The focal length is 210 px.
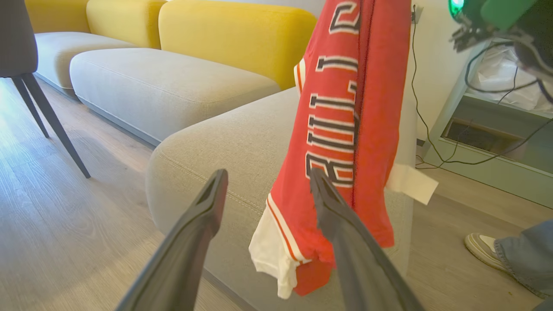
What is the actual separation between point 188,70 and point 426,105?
1242mm

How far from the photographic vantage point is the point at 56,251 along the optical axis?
546mm

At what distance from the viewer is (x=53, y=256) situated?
0.534 meters

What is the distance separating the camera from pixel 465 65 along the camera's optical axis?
3.227 feet

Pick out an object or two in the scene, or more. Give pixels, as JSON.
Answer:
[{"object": "jersey", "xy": [345, 108]}]

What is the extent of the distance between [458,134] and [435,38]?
0.504m

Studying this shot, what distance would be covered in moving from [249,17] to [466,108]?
119.6 cm

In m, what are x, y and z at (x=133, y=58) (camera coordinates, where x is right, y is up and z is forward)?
(-0.705, 0.457, 1.035)

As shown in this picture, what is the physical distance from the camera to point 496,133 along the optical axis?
0.979 m

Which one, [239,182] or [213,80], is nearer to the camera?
[239,182]

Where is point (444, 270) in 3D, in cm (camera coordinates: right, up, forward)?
(53.3, -38.0, 62.9)

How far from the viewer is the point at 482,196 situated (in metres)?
0.962

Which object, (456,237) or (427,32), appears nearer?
(456,237)

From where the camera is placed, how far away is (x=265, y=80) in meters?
1.003

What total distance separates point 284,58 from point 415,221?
0.922 m

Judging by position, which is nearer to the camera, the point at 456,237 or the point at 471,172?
the point at 456,237

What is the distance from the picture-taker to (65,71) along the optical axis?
1250 mm

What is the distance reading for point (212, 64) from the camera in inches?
42.56
